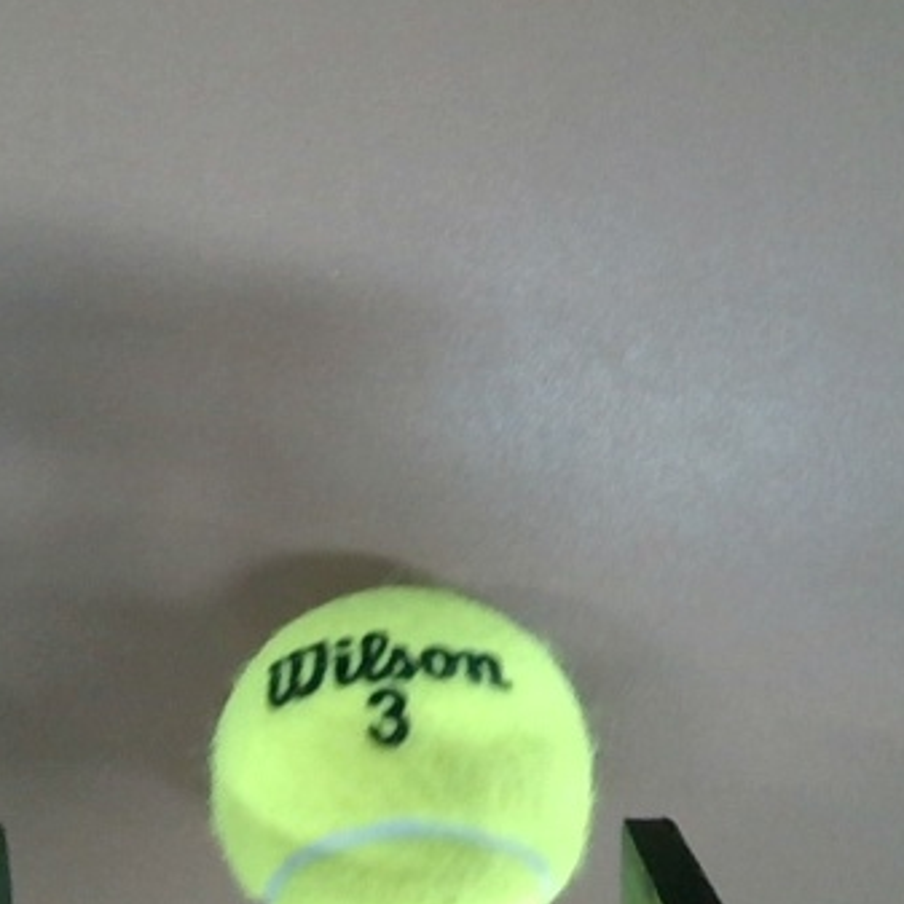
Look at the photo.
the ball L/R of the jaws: right
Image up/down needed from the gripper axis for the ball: up
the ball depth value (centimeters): 16
